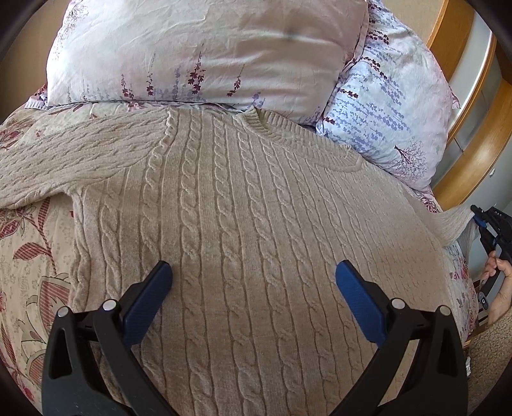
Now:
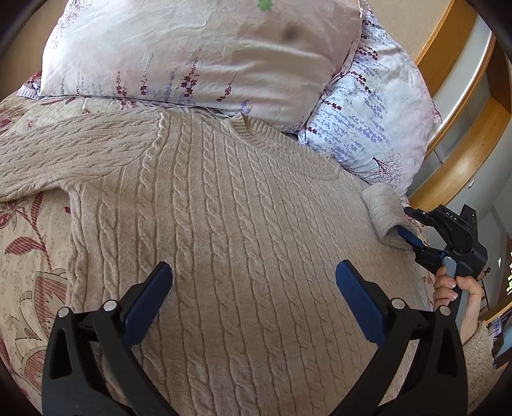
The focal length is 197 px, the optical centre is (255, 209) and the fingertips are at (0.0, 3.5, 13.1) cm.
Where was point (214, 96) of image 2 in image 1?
[223, 91]
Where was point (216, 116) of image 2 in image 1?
[228, 111]
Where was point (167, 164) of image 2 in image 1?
[174, 162]
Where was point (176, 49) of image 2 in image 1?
[178, 46]
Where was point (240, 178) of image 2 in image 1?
[255, 173]
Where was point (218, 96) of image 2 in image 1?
[228, 91]
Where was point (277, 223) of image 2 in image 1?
[295, 219]
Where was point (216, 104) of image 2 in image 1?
[227, 99]
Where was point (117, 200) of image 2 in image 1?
[121, 202]
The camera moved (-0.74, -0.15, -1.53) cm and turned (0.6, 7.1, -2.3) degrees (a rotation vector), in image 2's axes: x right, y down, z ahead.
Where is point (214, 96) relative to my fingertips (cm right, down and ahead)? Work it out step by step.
Match in image 1: (223, 91)
Lens distortion: too large to triangulate
Estimated depth ≈ 24.8 cm
Right of the camera ≈ -5.9 cm
Down from the camera ≈ -16.3 cm
From the fingertips = (right, down, depth) - fingertips = (-5.9, -16.3, 24.8) - (0.0, 3.5, 13.1) = (-5.9, -19.8, 11.7) cm
Between the fingers? no
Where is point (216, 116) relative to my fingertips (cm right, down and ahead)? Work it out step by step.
Match in image 1: (228, 111)
Lens distortion: small
With the camera's turn undone = (228, 111) rotated by (-0.6, -7.1, 2.3) degrees = (207, 110)
Shift in x = 207 - 216 = -9 px, too small to triangulate
Estimated depth ≈ 28.1 cm
Right of the camera ≈ -6.0 cm
Down from the camera ≈ -14.6 cm
From the fingertips = (right, down, depth) - fingertips = (-6.0, -14.6, 28.1) - (0.0, 3.5, 13.1) = (-6.0, -18.1, 15.0) cm
Between the fingers? no
